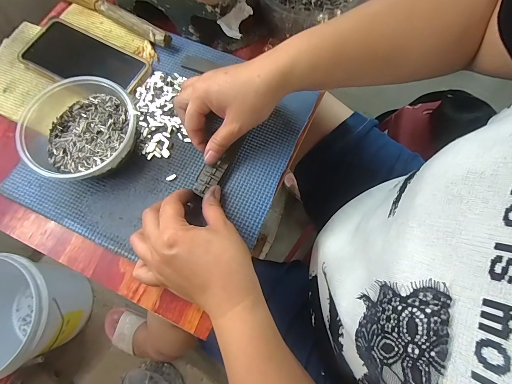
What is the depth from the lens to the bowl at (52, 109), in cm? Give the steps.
Opposite edges: (15, 129), (135, 129)
Real size across the line of sight: about 13.0 cm
Size in pixels = 135 - 15 = 120 px
Focal length: about 290 px
Distance = focal length * real size / size in pixels = 290 * 13.0 / 120 = 31.4 cm
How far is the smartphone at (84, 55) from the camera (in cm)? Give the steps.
Opposite edges: (34, 37), (136, 88)
Real size across the line of sight: about 14.2 cm
Size in pixels = sqrt((136 - 34)^2 + (88 - 37)^2) = 114 px
Distance = focal length * real size / size in pixels = 290 * 14.2 / 114 = 36.1 cm
